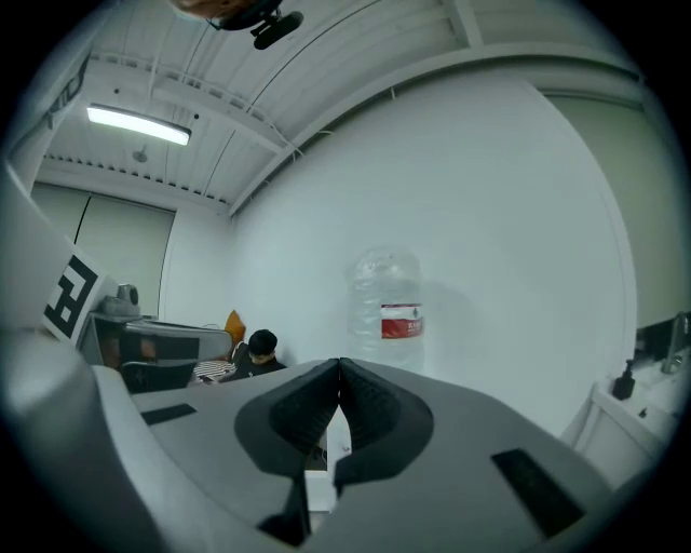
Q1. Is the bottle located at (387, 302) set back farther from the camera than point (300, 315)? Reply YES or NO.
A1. NO

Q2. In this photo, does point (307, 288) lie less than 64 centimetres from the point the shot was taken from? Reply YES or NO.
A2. NO

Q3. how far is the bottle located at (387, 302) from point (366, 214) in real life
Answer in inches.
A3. 23.8 inches

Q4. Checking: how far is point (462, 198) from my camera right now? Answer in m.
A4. 0.568 metres

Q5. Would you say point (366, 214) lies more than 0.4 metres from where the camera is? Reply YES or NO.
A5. YES

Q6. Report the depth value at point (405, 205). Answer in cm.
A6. 73.5 centimetres

